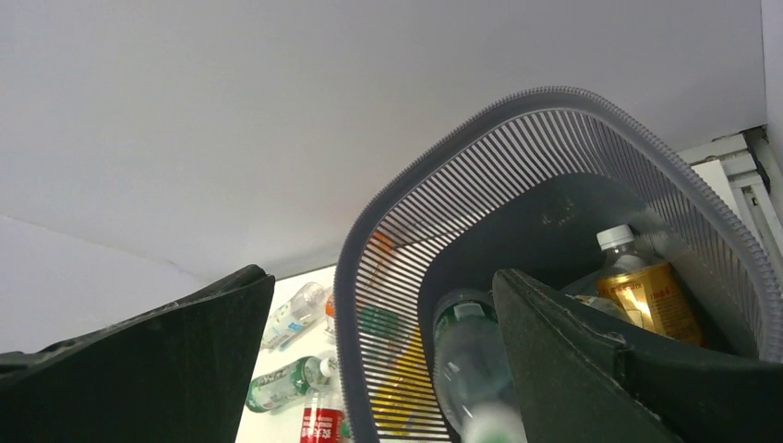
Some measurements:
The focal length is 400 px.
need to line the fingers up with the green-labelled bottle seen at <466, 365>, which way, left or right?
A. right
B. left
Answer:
A
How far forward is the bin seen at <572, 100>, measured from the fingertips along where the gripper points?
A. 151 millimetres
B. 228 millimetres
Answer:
A
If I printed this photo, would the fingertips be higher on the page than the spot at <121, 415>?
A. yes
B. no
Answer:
A
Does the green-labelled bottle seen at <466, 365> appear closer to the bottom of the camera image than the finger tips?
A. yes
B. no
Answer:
A
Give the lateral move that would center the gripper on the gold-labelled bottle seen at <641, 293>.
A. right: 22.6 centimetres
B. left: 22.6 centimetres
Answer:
A
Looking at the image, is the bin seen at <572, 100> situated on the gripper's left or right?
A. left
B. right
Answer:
B
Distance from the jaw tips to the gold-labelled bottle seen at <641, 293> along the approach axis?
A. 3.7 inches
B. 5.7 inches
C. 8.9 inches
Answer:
A
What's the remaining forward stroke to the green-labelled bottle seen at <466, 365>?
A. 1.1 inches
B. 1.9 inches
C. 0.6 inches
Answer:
A
